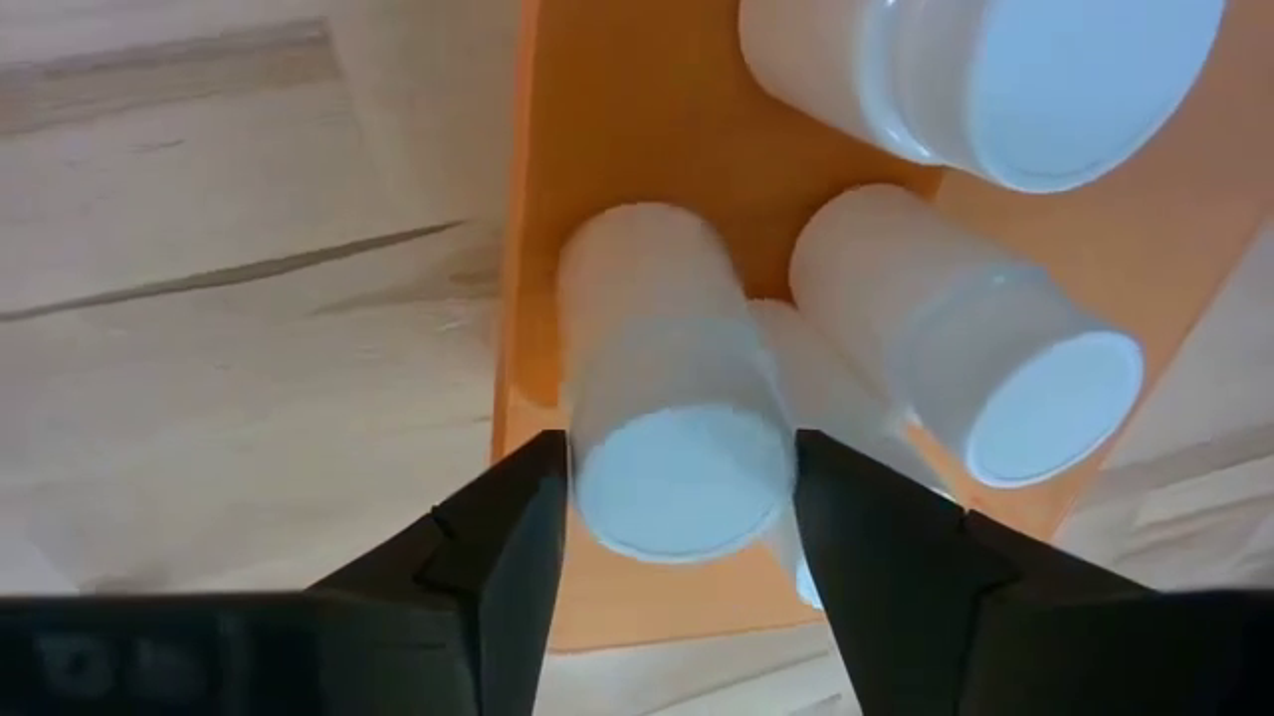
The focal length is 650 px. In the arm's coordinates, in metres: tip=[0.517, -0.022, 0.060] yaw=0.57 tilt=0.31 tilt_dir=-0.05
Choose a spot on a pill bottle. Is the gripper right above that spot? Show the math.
Pill bottle: at (667, 426)
Going straight down, the gripper lands at: (693, 463)
Gap right in the image ~ -0.008 m
Gap up in the image ~ 0.016 m
Image right, in the arm's axes = (cos(yaw), sin(yaw)) = (cos(0.57), sin(0.57)) = (0.842, 0.540)
Image up, in the arm's axes = (-sin(yaw), cos(yaw)) = (-0.540, 0.842)
Move = gap right * image right + gap up * image up = -0.008 * (0.842, 0.540) + 0.016 * (-0.540, 0.842) = (-0.015, 0.009) m
Goal = tip + move = (0.517, -0.022) + (-0.015, 0.009) = (0.502, -0.013) m
Distance to move = sqrt((-0.015)**2 + 0.009**2) = 0.017 m
Lined up (within 0.02 m)? 0.017 < 0.02, so yes
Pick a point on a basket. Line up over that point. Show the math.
Basket: at (657, 120)
Going straight down, the gripper lands at: (693, 463)
Gap right in the image ~ 0.011 m, ignoring height (the point only appears left of the landing spot because of the viewpoint)
Gap up in the image ~ 0.044 m
Image right, in the arm's axes = (cos(yaw), sin(yaw)) = (cos(0.57), sin(0.57)) = (0.842, 0.540)
Image up, in the arm's axes = (-sin(yaw), cos(yaw)) = (-0.540, 0.842)
Move = gap right * image right + gap up * image up = 0.011 * (0.842, 0.540) + 0.044 * (-0.540, 0.842) = (-0.014, 0.043) m
Goal = tip + move = (0.517, -0.022) + (-0.014, 0.043) = (0.503, 0.021) m
Distance to move = sqrt((-0.014)**2 + 0.043**2) = 0.045 m
Lined up to begin with (within 0.02 m)? 0.045 >= 0.02, so no
